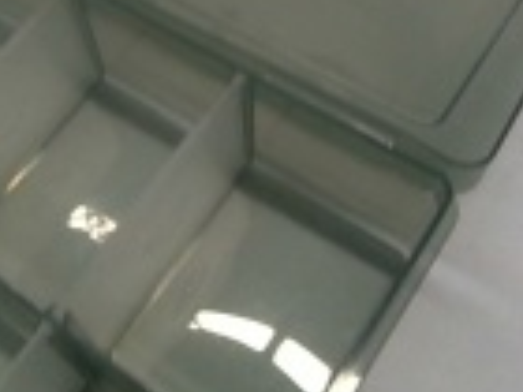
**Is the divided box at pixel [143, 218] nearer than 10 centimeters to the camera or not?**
No.

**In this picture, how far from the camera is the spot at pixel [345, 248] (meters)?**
Maybe 0.198 meters.

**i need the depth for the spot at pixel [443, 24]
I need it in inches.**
It's 8.8 inches away.

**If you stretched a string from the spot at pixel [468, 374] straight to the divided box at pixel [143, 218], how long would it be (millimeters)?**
About 80 millimeters.

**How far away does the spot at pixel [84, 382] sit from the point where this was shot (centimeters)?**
Somewhere near 18.0 centimeters.

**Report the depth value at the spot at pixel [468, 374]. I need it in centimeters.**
Approximately 18.7 centimeters.

